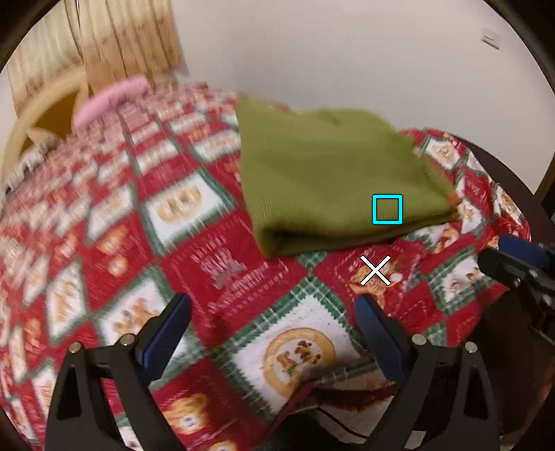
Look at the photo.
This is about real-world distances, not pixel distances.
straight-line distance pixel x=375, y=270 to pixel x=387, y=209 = 4 cm
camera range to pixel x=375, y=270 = 12 cm
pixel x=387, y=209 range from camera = 12 cm
